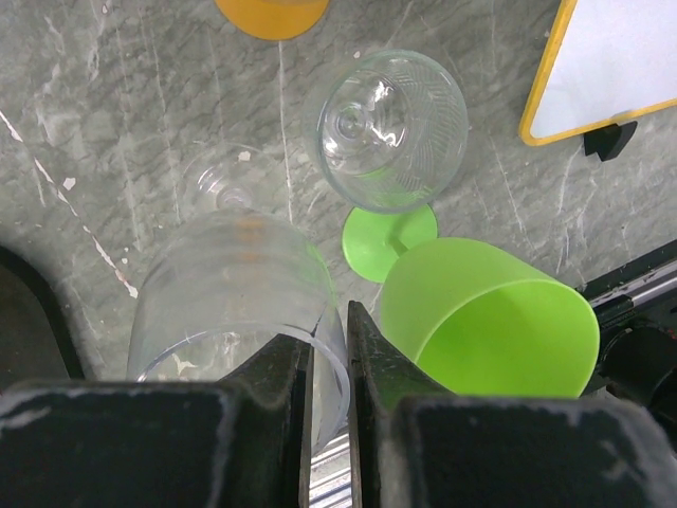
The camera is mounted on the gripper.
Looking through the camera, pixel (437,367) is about 9 in away.
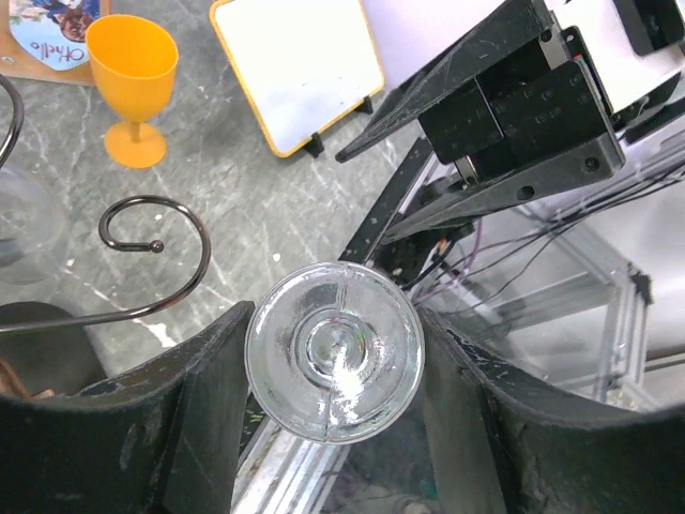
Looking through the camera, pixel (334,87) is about 27 in away.
